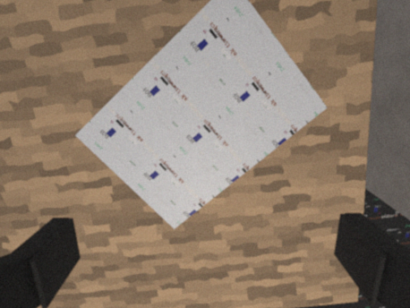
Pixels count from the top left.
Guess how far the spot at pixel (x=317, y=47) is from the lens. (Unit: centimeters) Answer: 36.0cm.
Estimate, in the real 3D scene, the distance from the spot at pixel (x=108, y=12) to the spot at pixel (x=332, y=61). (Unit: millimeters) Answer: Around 299mm.
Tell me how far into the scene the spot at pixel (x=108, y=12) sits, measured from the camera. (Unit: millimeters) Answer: Maybe 344mm.
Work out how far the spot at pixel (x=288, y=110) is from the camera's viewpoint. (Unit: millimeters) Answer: About 383mm from the camera.
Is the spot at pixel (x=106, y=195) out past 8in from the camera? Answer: Yes
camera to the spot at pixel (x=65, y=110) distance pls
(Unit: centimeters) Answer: Depth: 38.0cm.
